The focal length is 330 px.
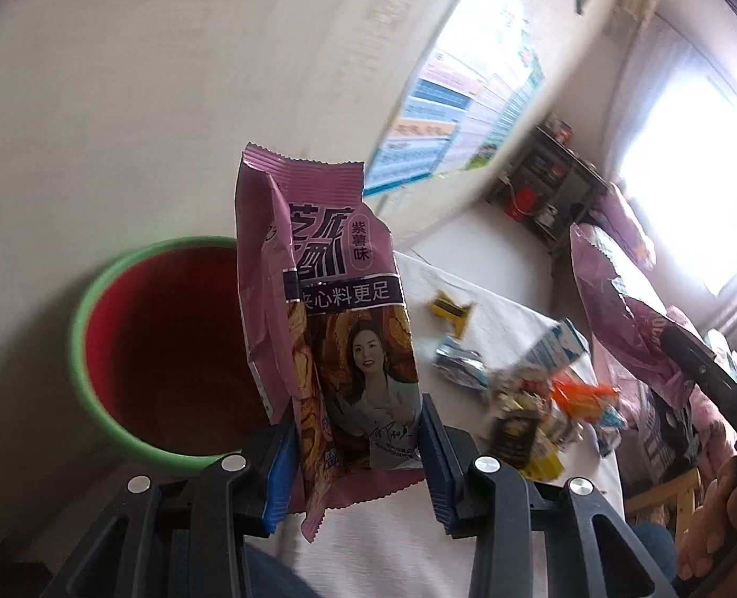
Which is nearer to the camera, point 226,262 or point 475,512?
point 475,512

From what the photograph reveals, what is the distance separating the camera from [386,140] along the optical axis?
561 millimetres

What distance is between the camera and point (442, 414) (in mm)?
322

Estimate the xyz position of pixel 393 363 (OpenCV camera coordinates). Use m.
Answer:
(0.008, 0.021, 0.102)

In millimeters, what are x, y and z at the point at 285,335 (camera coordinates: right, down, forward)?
(-26, 11, 98)

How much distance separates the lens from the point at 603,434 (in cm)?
38.0

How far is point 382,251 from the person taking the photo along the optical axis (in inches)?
4.37

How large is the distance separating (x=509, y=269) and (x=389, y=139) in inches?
51.91

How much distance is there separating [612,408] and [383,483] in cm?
35.8

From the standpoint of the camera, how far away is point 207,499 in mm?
57

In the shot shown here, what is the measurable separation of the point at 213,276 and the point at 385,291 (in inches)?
11.47

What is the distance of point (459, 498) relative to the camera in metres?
0.07

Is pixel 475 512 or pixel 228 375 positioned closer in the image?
pixel 475 512

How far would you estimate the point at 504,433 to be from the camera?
280mm

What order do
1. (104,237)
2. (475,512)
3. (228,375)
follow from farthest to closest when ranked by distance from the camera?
(228,375) > (104,237) > (475,512)

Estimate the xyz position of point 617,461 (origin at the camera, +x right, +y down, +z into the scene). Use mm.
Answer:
(612, 377, 540)

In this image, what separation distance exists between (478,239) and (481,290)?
1.34 meters

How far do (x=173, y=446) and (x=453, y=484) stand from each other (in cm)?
35.7

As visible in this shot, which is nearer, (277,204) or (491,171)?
(277,204)

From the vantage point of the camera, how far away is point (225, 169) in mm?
318

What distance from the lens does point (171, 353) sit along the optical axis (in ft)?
1.18

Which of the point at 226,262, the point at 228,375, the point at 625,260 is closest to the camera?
the point at 226,262

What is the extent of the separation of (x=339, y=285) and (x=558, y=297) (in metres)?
1.73
